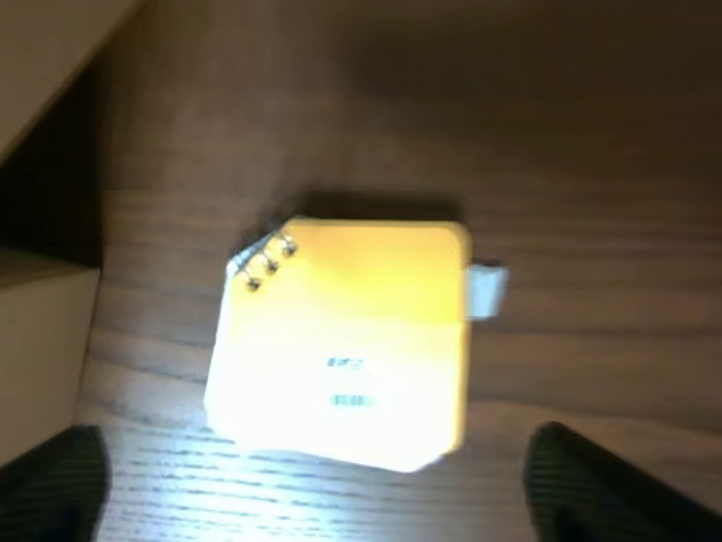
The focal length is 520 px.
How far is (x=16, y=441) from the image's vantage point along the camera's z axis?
0.147 metres

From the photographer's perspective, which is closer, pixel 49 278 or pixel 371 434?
pixel 49 278

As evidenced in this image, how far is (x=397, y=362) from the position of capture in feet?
0.576

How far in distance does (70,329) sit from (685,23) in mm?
234

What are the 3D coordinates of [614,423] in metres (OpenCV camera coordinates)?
(0.091, 0.055, 0.197)

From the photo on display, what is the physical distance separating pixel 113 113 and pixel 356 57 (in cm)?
9.1

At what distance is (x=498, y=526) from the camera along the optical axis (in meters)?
0.199

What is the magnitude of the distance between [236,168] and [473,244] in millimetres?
89

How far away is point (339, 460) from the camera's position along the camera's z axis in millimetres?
197

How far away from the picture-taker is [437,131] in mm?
187

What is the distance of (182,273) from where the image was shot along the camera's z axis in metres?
0.190

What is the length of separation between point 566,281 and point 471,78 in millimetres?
79

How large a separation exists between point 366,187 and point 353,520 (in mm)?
125

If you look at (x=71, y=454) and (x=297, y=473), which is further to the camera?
(x=297, y=473)

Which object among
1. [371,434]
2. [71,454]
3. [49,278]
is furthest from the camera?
[371,434]

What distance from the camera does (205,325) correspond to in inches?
7.54

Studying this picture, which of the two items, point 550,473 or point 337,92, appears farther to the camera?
point 337,92

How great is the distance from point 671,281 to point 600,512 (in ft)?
0.478

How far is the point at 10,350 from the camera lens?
134mm

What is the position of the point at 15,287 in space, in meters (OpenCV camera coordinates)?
(-0.092, 0.005, 0.131)

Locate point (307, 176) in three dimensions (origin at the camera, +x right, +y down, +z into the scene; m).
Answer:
(-0.020, -0.034, 0.187)

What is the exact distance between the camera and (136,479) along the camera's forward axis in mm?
196

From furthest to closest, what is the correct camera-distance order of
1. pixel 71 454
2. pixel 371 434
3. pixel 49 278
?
1. pixel 371 434
2. pixel 49 278
3. pixel 71 454
